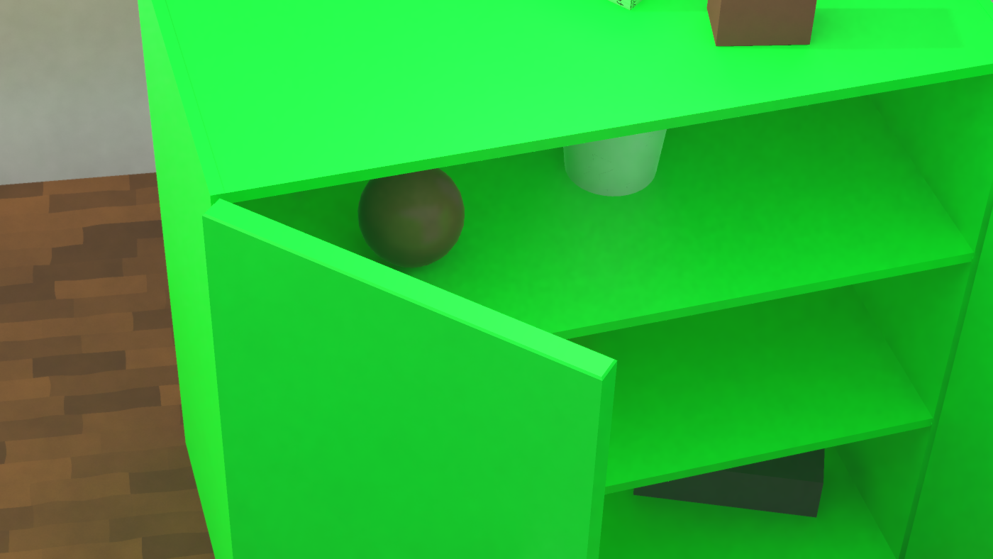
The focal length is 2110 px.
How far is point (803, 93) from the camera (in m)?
1.035
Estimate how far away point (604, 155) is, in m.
1.153
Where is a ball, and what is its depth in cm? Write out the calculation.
Position in the image: (411, 217)
Endpoints: (360, 229), (464, 211)
Size in pixels = √((464 − 360)² + (229 − 211)²) = 106 px
Real size ≈ 5.5 cm
Distance = focal length × real size / size in pixels = 2110 × 5.5 / 106 = 109.5 cm
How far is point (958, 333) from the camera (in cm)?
119.4
